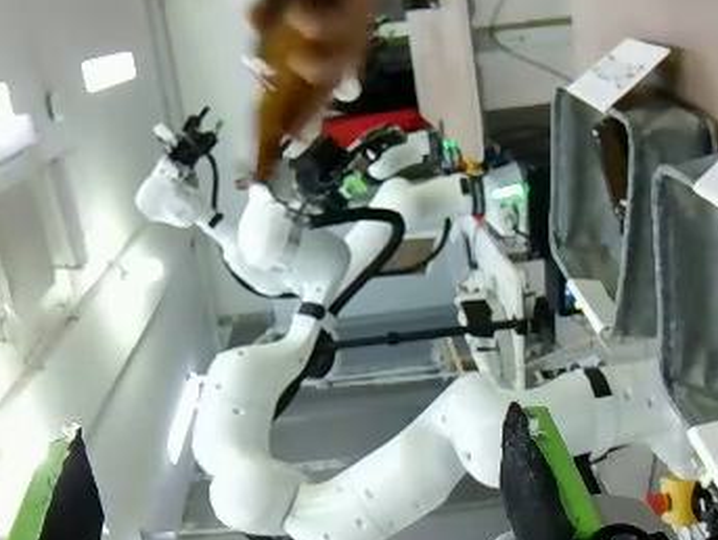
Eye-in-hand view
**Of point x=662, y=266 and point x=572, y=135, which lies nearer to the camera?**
The nearer one is point x=662, y=266.

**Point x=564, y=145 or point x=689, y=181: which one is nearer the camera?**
The closer one is point x=689, y=181.

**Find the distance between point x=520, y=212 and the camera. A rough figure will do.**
It's roughly 1.73 m from the lens.

